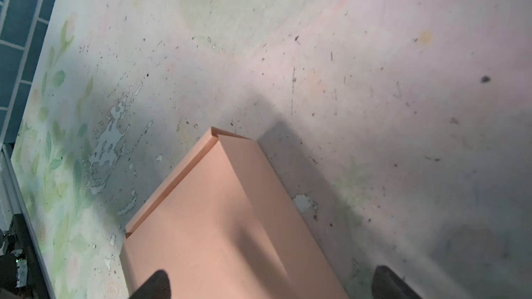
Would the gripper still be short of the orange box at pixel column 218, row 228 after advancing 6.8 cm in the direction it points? no
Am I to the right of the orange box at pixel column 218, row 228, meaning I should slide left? yes
